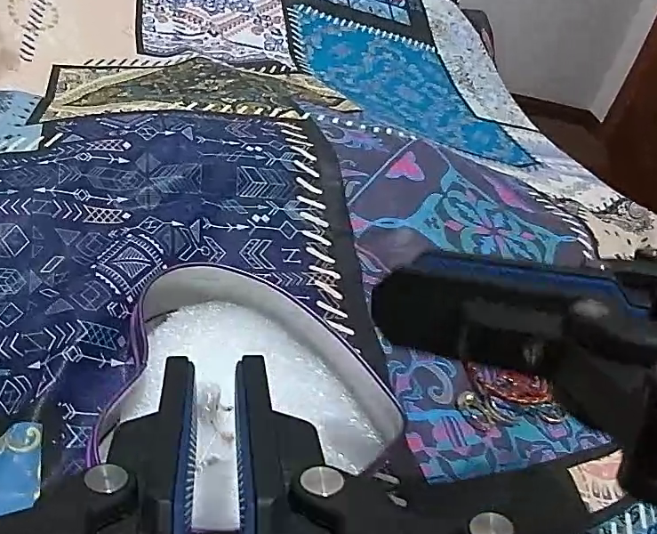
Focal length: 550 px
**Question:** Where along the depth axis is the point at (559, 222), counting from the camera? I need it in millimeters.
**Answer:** 359 millimeters

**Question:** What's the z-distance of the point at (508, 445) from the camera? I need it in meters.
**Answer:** 0.237 meters

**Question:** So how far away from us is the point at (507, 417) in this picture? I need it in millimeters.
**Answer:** 250 millimeters

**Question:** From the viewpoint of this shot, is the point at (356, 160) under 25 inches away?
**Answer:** yes

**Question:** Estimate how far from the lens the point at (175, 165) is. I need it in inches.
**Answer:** 10.0 inches

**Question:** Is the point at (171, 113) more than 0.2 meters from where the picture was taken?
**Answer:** yes

